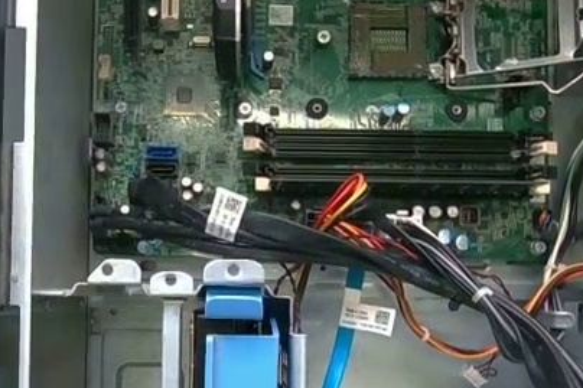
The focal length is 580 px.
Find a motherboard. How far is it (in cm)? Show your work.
Pixel: (273, 56)
Edge pixels: (95, 94), (547, 94)
Apparent span = 547 − 95 = 452 px
True span ≈ 24.4 cm
Depth = focal length × true span / apparent span = 580 × 24.4 / 452 = 31.3 cm
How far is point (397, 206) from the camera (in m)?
0.301
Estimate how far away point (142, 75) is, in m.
0.309
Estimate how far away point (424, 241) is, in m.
0.258
